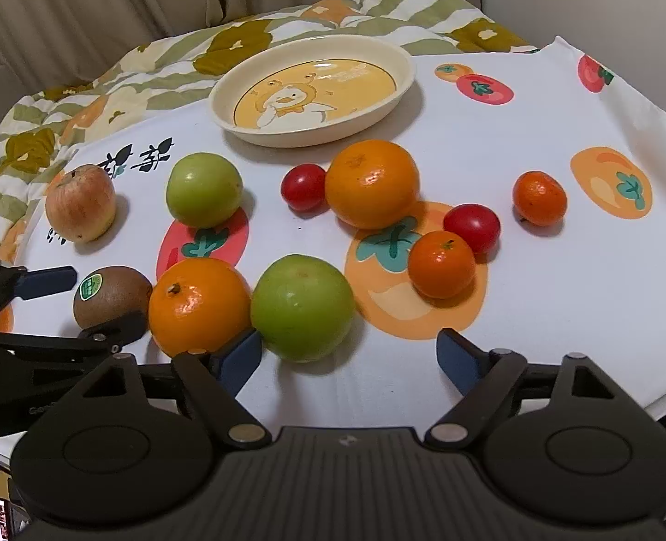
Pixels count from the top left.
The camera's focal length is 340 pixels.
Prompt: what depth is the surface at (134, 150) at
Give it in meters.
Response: 0.33

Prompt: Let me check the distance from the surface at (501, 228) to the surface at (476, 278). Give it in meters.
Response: 0.03

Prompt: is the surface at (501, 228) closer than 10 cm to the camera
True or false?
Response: False

